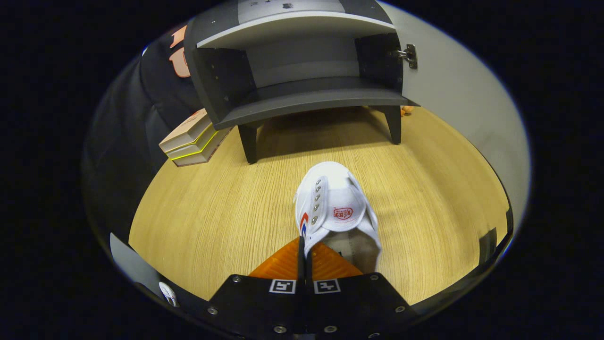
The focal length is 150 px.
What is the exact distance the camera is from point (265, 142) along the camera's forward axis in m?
0.355

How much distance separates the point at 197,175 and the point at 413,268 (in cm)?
46.8

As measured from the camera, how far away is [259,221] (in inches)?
8.06

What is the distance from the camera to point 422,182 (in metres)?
0.193

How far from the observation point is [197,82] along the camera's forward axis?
141 millimetres

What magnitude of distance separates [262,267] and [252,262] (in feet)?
0.312

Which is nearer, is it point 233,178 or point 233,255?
point 233,255

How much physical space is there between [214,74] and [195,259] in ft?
1.168

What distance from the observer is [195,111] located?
0.551 m

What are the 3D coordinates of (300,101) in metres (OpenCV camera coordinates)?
(-0.007, -0.124, 0.199)

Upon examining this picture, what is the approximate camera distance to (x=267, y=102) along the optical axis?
223mm

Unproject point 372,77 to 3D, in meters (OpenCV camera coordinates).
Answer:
(0.166, -0.283, 0.284)

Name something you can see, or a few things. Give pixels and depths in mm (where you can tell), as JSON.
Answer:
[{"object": "wooden tabletop", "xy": [212, 212], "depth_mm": 230}, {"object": "dark grey shoe cabinet", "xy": [302, 85], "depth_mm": 287}, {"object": "metal hinge", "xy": [409, 55]}, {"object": "white canvas shoe", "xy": [335, 207]}]

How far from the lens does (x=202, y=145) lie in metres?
0.333

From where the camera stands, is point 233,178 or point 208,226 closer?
point 208,226

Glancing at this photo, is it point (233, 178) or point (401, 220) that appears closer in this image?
point (401, 220)

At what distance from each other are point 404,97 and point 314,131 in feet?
0.719

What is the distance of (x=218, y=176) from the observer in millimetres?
299
